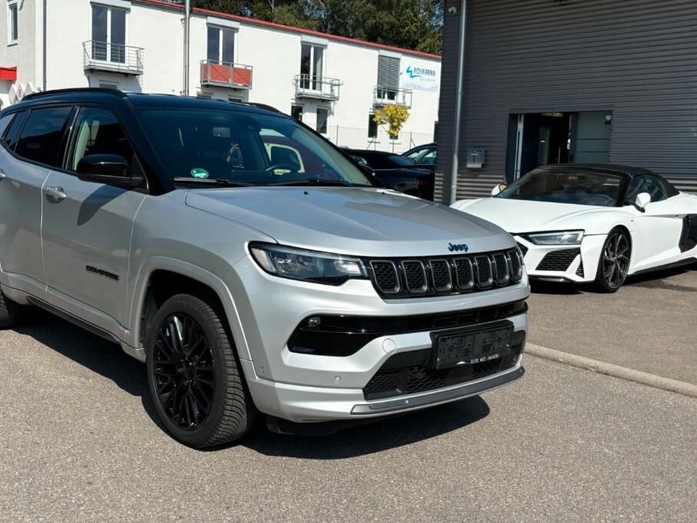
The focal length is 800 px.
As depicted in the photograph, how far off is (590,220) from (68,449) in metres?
5.99

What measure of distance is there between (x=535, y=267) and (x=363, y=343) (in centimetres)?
506

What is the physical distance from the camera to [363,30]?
62.4 m

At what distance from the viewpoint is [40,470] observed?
350cm

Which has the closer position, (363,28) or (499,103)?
(499,103)

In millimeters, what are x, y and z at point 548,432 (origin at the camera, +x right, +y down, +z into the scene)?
(1084, 928, 4375)

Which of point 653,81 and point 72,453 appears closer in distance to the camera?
point 72,453

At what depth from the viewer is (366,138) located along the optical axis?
48075 mm

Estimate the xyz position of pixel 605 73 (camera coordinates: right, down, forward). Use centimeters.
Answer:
(411, -300, 1293)

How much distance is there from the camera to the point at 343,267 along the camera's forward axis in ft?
11.1

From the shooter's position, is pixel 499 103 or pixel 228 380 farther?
pixel 499 103

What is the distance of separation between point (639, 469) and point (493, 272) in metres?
1.20

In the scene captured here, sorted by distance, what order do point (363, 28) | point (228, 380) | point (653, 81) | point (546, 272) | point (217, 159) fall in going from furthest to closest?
point (363, 28)
point (653, 81)
point (546, 272)
point (217, 159)
point (228, 380)

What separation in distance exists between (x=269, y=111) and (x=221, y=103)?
0.38 meters

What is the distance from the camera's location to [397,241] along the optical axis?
3.55 metres

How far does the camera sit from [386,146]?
49.4m

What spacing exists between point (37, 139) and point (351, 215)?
2697mm

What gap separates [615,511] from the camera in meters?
3.46

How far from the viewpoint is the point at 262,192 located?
161 inches

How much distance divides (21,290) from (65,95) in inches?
52.3

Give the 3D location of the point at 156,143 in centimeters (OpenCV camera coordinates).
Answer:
(-105, -64, 433)

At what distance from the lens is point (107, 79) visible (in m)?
37.2

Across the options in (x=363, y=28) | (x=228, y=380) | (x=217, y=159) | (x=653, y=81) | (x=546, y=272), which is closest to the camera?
(x=228, y=380)
